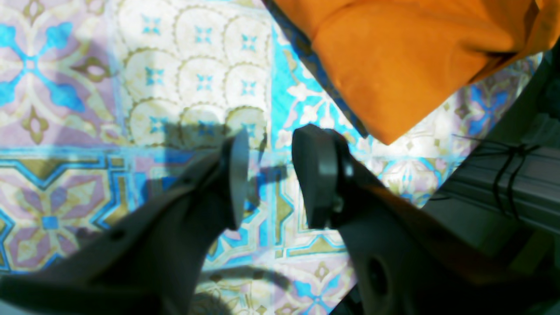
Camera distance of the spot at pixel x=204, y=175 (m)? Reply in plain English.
The spot at pixel x=204, y=175 is at a depth of 0.088m.
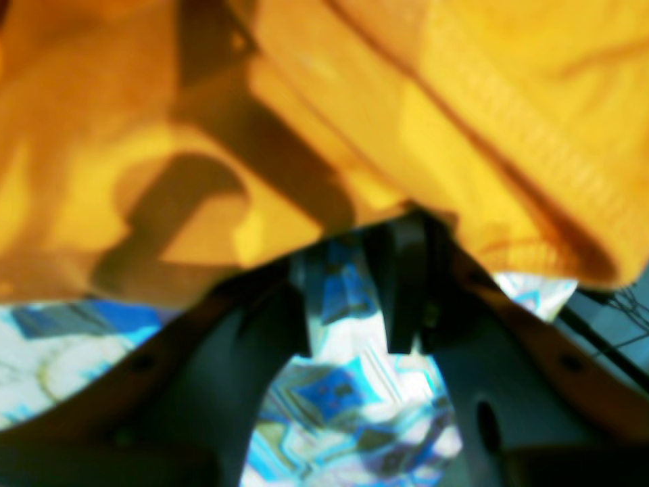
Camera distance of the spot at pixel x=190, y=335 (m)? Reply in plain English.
The spot at pixel x=190, y=335 is at a depth of 0.070m.
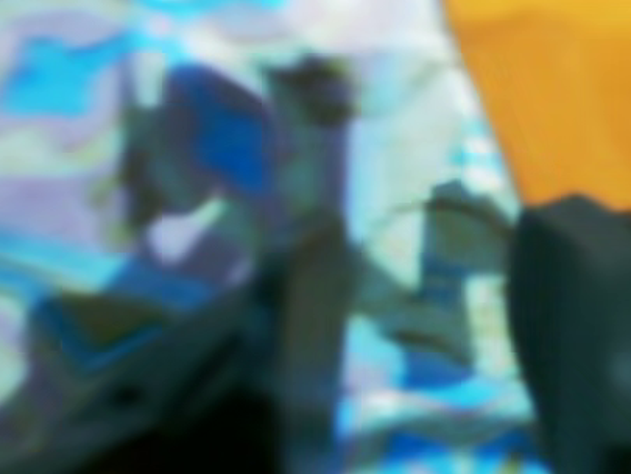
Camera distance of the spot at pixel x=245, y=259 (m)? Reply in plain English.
The spot at pixel x=245, y=259 is at a depth of 0.170m.
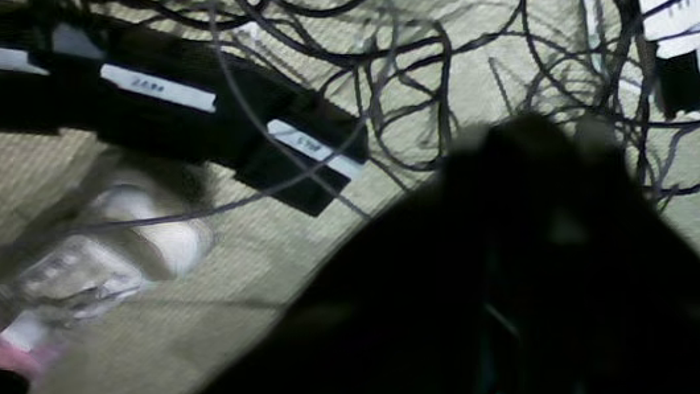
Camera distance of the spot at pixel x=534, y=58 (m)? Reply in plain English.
The spot at pixel x=534, y=58 is at a depth of 0.652m.
